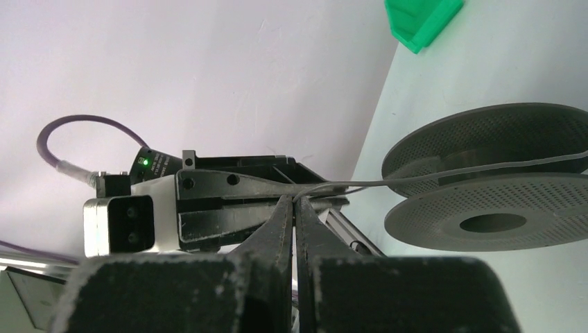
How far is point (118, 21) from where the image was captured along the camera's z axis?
0.644 metres

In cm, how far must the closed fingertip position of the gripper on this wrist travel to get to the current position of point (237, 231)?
8.4

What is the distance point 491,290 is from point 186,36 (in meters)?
0.774

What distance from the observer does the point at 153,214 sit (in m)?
0.223

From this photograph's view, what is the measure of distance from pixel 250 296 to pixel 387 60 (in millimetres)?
875

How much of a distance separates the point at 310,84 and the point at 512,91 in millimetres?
464

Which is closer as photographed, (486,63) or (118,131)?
(486,63)

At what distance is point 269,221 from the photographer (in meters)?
0.107

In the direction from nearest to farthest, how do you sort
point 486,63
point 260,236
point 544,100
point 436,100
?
point 260,236, point 544,100, point 486,63, point 436,100

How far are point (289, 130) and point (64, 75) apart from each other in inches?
20.43

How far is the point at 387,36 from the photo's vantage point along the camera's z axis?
31.31 inches

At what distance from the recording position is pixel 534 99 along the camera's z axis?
0.375 metres

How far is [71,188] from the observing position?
2.287 ft

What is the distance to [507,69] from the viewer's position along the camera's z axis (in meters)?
0.426

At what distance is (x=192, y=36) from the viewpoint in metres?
0.686

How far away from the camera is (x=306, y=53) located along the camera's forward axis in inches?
29.78

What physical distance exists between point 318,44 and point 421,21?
24.3 cm

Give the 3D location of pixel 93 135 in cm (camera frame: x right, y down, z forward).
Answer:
(-47.1, -7.5, 68.5)

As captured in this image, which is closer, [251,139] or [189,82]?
[189,82]

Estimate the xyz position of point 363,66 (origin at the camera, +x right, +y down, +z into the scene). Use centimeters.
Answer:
(18.1, -27.1, 79.9)

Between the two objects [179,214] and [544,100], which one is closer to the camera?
[179,214]

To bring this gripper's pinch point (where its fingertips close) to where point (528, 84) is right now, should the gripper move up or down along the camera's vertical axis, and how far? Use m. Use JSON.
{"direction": "up", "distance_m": 0.127}

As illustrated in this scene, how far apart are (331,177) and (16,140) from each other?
74.8 cm

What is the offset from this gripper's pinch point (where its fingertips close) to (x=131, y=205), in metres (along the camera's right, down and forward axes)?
(-0.118, 0.010, 0.063)

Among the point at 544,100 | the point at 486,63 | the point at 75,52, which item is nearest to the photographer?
the point at 544,100

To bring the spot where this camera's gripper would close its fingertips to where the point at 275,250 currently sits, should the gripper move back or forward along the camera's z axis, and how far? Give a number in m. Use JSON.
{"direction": "back", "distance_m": 0.069}

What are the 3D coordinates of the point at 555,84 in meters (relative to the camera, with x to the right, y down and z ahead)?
(0.313, -0.101, 0.357)
